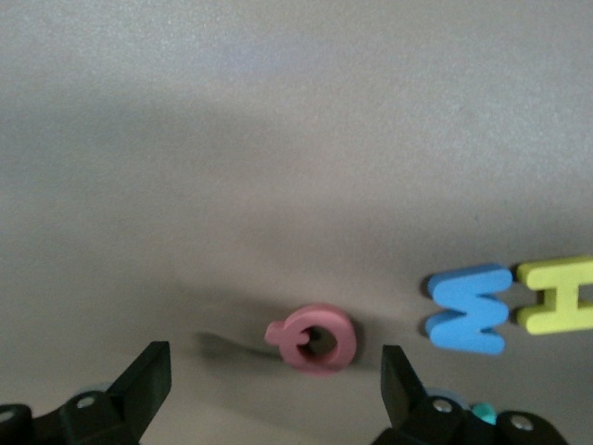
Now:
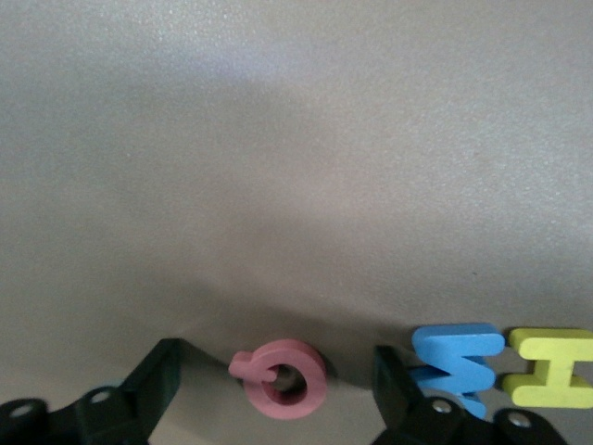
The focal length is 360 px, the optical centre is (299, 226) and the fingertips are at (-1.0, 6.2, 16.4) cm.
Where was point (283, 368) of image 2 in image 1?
[314, 329]
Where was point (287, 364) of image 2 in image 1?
[317, 326]
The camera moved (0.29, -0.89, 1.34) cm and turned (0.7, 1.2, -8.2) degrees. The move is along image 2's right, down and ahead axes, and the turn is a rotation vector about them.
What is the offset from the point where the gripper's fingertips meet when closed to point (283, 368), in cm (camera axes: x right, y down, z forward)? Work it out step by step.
Match in image 1: (314, 329)
Lens distortion: small
Corrected for the turn = (314, 329) rotated by (-0.7, -1.2, 8.2) degrees = (291, 334)
Parallax in y = 334 - 368 = -34 px
Pixels from centre = 334 - 226 = 108 px
Depth = (focal length × move down - pixels from centre × move ahead) / parallax = (360 × (-0.89) - 108 × 1.34) / (-34) = (-320.4 - 144.72) / (-34) = -465.12 / (-34) = 13.7 cm
Right of the camera = (x - centre x) × depth / focal length = (283 - 299) × 13.7 / 360 = -0.6 cm
Down from the camera = (y - centre y) × depth / focal length = (368 - 226) × 13.7 / 360 = 5.4 cm
From the fingertips = (right, down, depth) - fingertips = (-0.6, 5.4, 13.7) - (-1.0, 6.2, 16.4) = (0.4, -0.8, -2.7) cm
Between the fingers? maybe
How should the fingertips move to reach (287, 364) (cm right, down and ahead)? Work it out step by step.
Match in image 1: (317, 326)
Lens distortion: small
Corrected for the turn = (317, 326) rotated by (-0.7, -1.2, 8.2) degrees = (295, 332)
Parallax in y = 332 - 364 = -32 px
Pixels from centre = 332 - 226 = 106 px
Depth = (focal length × move down - pixels from centre × move ahead) / parallax = (360 × (-0.89) - 106 × 1.34) / (-32) = (-320.4 - 142.04) / (-32) = -462.44 / (-32) = 14.5 cm
Right of the camera = (x - centre x) × depth / focal length = (287 - 299) × 14.5 / 360 = -0.5 cm
Down from the camera = (y - centre y) × depth / focal length = (364 - 226) × 14.5 / 360 = 5.6 cm
From the fingertips = (right, down, depth) - fingertips = (-0.5, 5.6, 14.5) - (-1.0, 6.2, 16.4) = (0.5, -0.6, -1.9) cm
Between the fingers? yes
